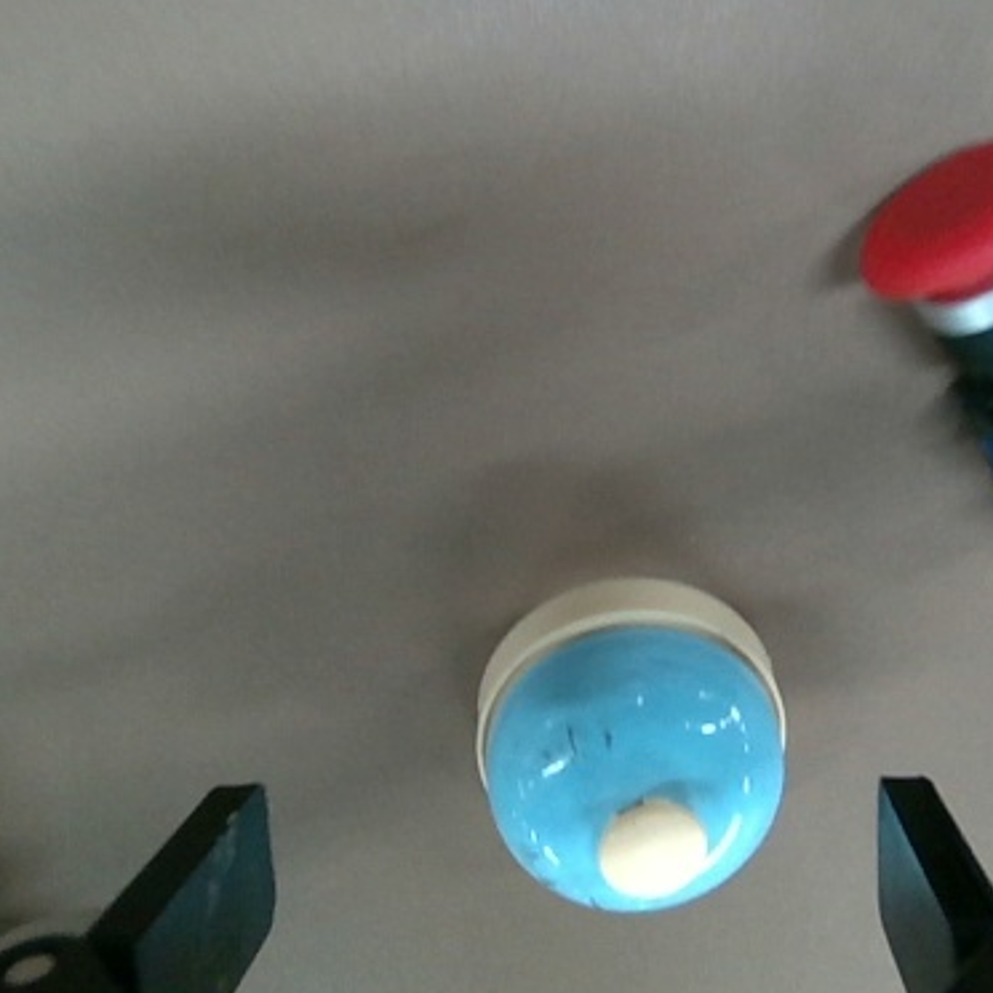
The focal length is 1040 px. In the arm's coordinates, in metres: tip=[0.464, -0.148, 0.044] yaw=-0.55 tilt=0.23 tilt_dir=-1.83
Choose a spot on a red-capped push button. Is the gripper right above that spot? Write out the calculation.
Red-capped push button: pixel (959, 233)
Where the gripper would land: (570, 698)
Offset right in the image ~ 0.063 m
Offset up in the image ~ 0.084 m
Image right, in the arm's axes = (cos(yaw), sin(yaw)) = (cos(-0.55), sin(-0.55)) = (0.853, -0.523)
Image up, in the arm's axes = (-sin(yaw), cos(yaw)) = (0.523, 0.853)
Move = offset right * image right + offset up * image up = 0.063 * (0.853, -0.523) + 0.084 * (0.523, 0.853) = (0.098, 0.039) m
Target = tip + move = (0.464, -0.148) + (0.098, 0.039) = (0.562, -0.109) m
Distance to move = sqrt(0.098**2 + 0.039**2) = 0.105 m
Lined up (within 0.02 m)? 0.105 >= 0.02, so no
